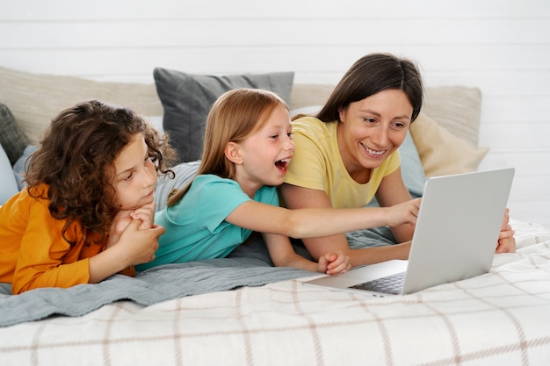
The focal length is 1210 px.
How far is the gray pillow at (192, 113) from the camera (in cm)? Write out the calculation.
Edge pixels: (154, 82), (293, 82)
True size ≈ 33.6 cm
Size in the image = 293 − 154 = 139 px
Distance from the camera = focal length × true size ÷ size in the image = 1210 × 33.6 ÷ 139 = 292.5 cm
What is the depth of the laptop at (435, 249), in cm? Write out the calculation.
Edge pixels: (308, 283), (498, 233)
True size ≈ 32.6 cm
Size in the image = √((498 − 308)² + (283 − 233)²) = 196 px
Distance from the camera = focal length × true size ÷ size in the image = 1210 × 32.6 ÷ 196 = 201.3 cm
